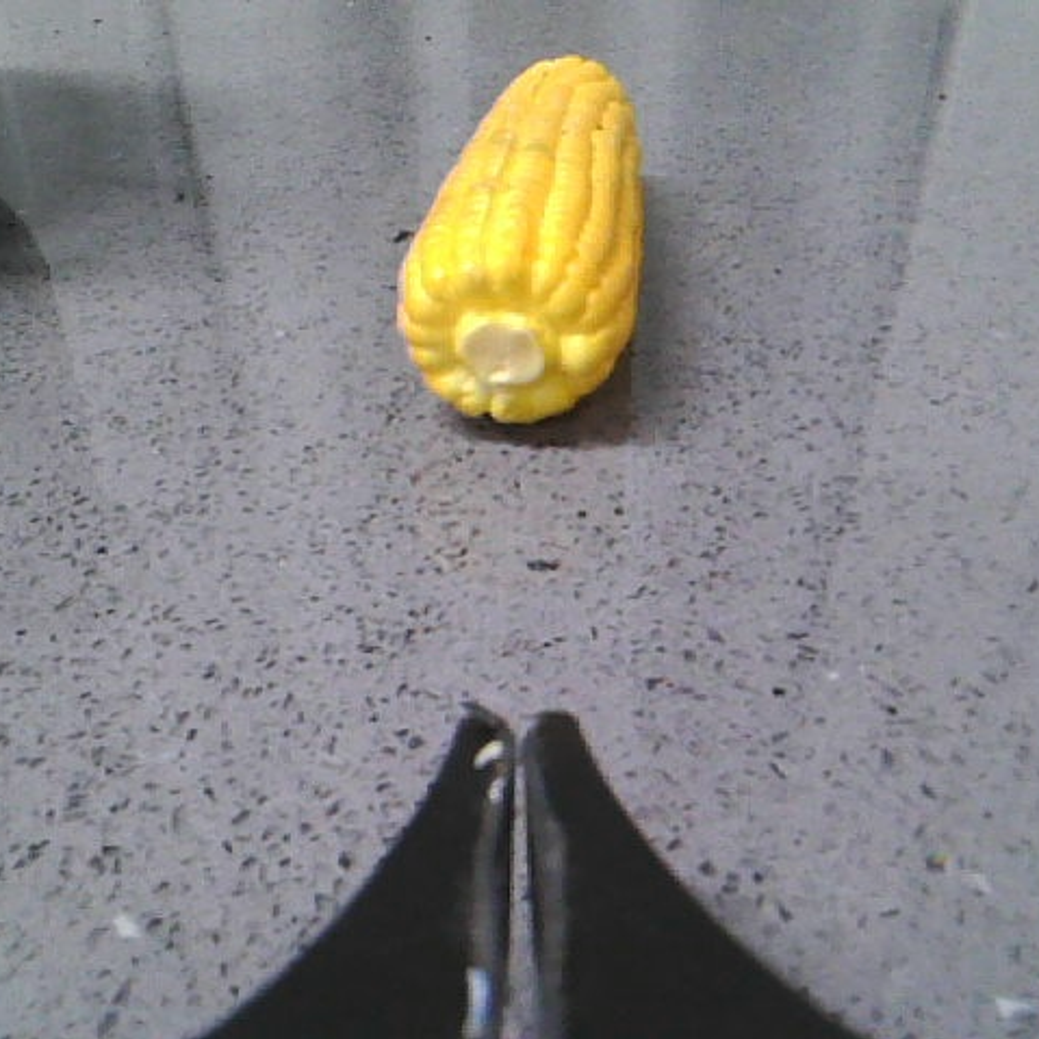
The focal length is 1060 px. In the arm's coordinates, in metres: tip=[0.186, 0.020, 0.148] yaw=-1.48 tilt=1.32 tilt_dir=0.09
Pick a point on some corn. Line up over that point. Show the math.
Corn: at (530, 241)
Spot straight below the gripper: (523, 980)
Gap right in the image ≈ 0.004 m
Gap up in the image ≈ 0.128 m
Image right, in the arm's axes = (cos(yaw), sin(yaw)) = (cos(-1.48), sin(-1.48)) = (0.091, -0.996)
Image up, in the arm's axes = (-sin(yaw), cos(yaw)) = (0.996, 0.091)
Move = gap right · image right + gap up · image up = 0.004 · (0.091, -0.996) + 0.128 · (0.996, 0.091) = (0.128, 0.008) m
New position = tip + move = (0.186, 0.020) + (0.128, 0.008) = (0.314, 0.028) m
Length of the move = √(0.128² + 0.008²) = 0.128 m
Lined up before the move (within 0.02 m)? 0.128 ≥ 0.02, so no
